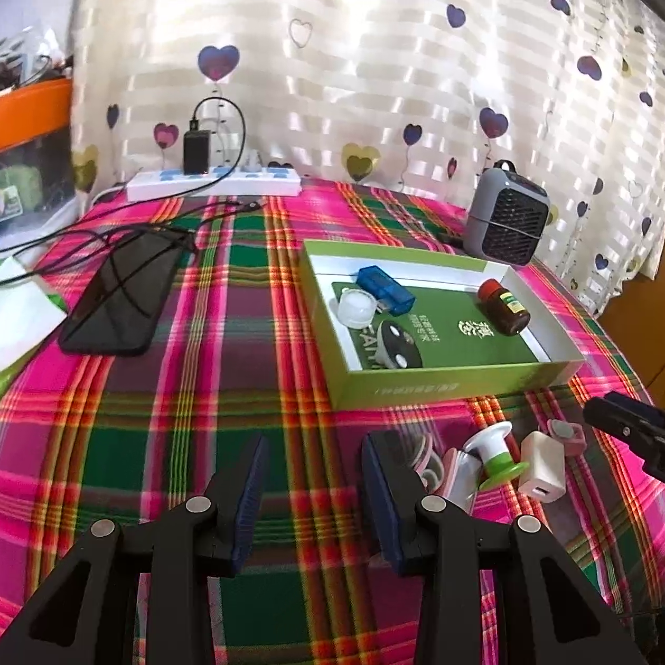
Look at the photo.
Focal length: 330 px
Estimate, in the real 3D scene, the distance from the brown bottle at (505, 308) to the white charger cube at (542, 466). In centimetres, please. About 15.7 cm.
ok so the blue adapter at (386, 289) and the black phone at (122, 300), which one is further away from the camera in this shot Looks like the blue adapter.
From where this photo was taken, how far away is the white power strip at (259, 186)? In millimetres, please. Approximately 408 mm.
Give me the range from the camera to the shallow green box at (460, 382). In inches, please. 7.4 in or so.
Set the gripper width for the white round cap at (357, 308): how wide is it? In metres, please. 0.029 m
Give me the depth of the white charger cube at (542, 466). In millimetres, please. 156 mm.
